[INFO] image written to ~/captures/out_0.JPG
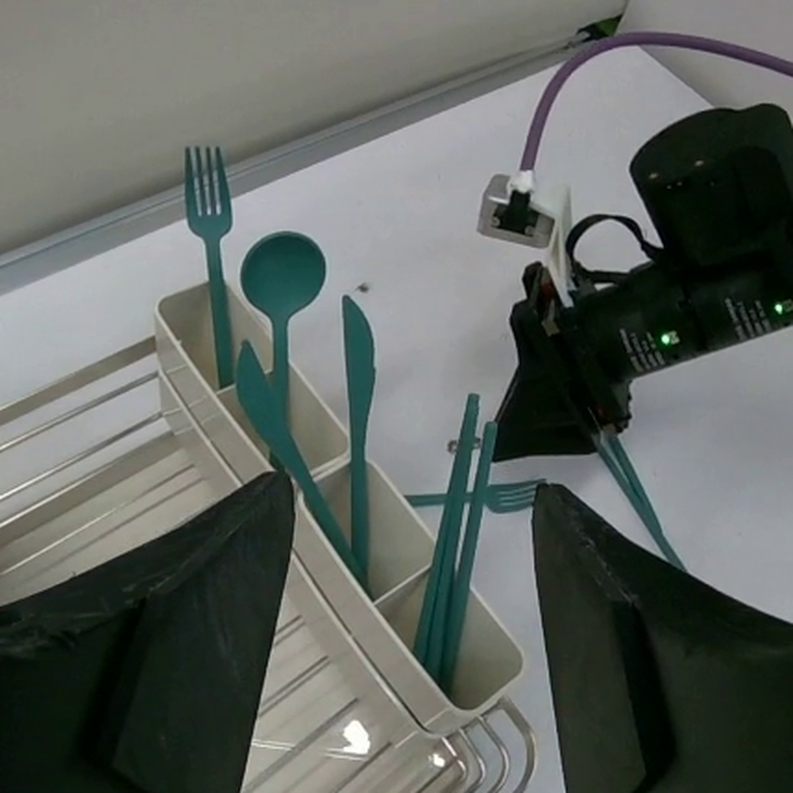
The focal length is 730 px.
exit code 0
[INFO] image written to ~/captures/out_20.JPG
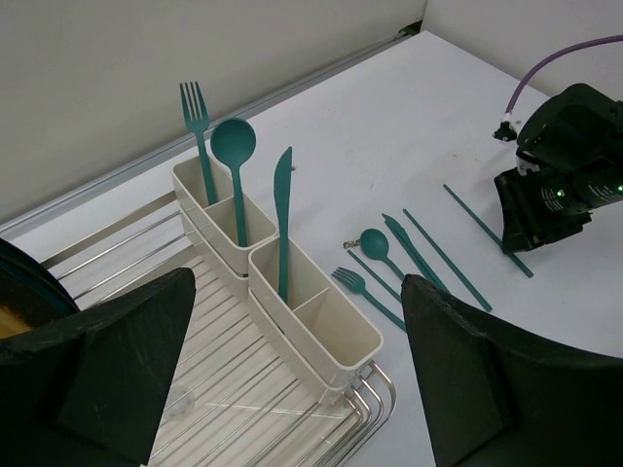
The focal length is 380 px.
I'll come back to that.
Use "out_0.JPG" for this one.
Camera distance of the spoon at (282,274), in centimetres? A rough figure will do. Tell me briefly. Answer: The spoon at (282,274) is at a depth of 35 centimetres.
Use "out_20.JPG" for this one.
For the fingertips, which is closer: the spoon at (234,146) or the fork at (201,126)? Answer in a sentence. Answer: Of the fork at (201,126) and the spoon at (234,146), the fingertips are closer to the spoon.
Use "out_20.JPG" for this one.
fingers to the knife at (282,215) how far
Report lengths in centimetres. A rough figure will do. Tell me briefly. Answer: The knife at (282,215) lies roughly 18 centimetres from the fingertips.
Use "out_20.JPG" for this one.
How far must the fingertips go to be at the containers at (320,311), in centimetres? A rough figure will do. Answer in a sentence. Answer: Distance from the claw tips to the containers at (320,311) is estimated at 19 centimetres.
